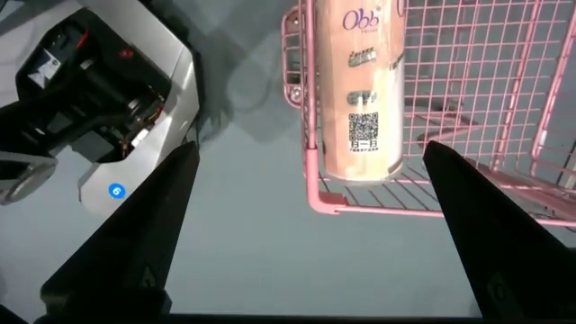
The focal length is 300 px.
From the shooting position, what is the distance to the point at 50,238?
1219 mm

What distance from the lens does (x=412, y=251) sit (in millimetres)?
1205

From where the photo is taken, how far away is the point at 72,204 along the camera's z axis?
1.142 m

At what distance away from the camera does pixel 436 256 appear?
3.977 feet

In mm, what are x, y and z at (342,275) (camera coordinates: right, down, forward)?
(247, 483, 1263)

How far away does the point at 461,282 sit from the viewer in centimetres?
126.1

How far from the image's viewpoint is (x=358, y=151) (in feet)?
0.923

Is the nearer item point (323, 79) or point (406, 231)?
point (323, 79)

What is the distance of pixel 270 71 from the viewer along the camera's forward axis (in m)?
0.944

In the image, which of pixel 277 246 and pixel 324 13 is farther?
pixel 277 246

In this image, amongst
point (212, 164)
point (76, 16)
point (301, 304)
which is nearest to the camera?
point (76, 16)

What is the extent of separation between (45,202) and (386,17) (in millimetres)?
1374

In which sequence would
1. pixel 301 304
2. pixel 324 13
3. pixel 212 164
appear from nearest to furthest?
1. pixel 324 13
2. pixel 212 164
3. pixel 301 304

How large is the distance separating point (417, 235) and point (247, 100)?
0.841m

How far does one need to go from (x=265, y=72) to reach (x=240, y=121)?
18.1 centimetres

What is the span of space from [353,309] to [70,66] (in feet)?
4.528

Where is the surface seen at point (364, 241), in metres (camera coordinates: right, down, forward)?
(0.319, 0.317, 1.188)

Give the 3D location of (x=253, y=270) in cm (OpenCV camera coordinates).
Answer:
(-13.4, 45.7, 125.8)

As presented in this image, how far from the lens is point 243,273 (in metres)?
1.266

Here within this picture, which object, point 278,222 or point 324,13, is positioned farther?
point 278,222

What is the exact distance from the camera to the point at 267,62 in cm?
93.5

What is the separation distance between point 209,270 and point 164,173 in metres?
1.277

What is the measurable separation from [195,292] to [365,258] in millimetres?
759
